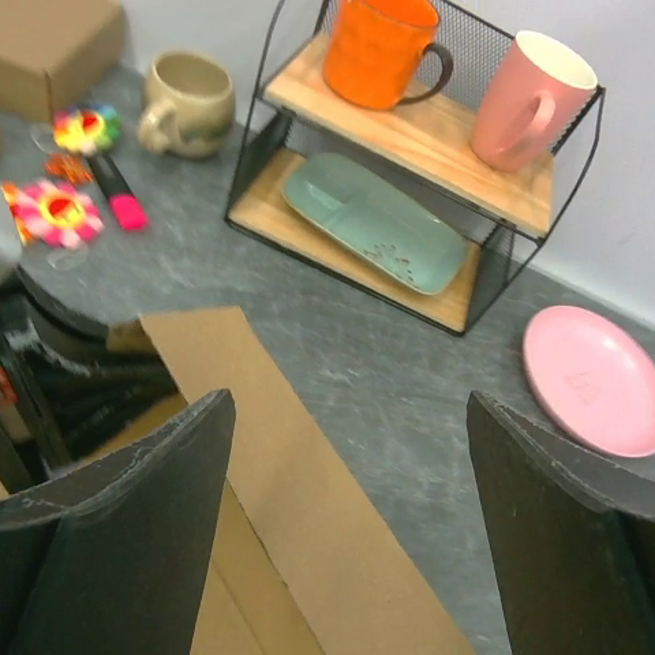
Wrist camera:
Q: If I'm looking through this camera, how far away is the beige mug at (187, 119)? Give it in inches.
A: 22.0in.
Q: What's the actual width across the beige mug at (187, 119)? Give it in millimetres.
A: Looks like 90mm.
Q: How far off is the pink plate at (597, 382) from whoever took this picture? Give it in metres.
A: I'd estimate 0.636m.
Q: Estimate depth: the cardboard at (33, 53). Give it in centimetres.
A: It's 54.1cm away.
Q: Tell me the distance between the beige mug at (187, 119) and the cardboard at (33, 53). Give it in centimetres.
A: About 16.6cm, straight-line.
